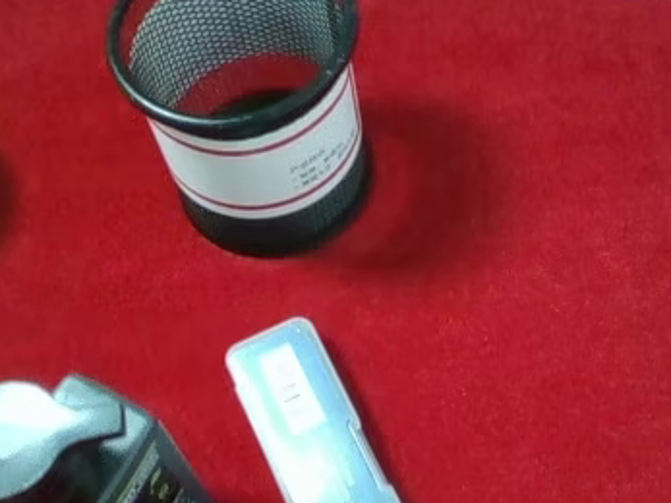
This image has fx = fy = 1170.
The spot at [621, 438] — depth?
Answer: Approximately 42.4cm.
the camera and the spot at [472, 233] less than 66cm apart? Answer yes or no.
Answer: Yes.
How far into the scene is the spot at [507, 351], counting from the camera?
Answer: Approximately 44.6cm.
